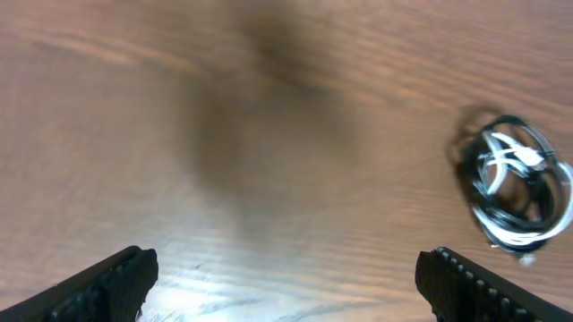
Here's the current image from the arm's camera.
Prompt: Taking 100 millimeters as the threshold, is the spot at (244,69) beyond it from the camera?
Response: Yes

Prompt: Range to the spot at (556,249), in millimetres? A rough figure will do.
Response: Roughly 296 millimeters from the viewpoint.

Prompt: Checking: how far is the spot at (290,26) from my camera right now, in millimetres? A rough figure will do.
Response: About 268 millimeters.

